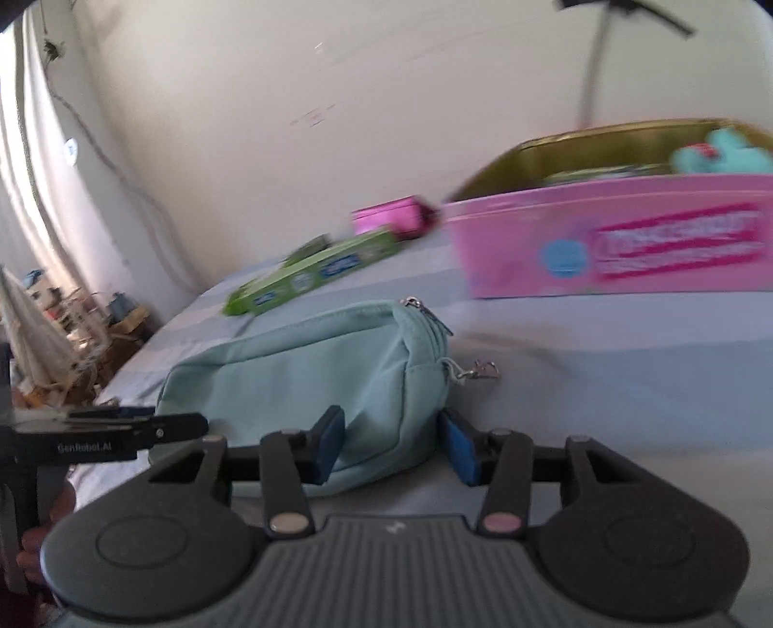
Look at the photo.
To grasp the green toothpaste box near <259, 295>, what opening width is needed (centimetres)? 3.8cm
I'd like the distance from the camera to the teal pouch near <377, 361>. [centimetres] 15.7cm
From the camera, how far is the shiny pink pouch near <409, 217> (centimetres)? 40.9cm
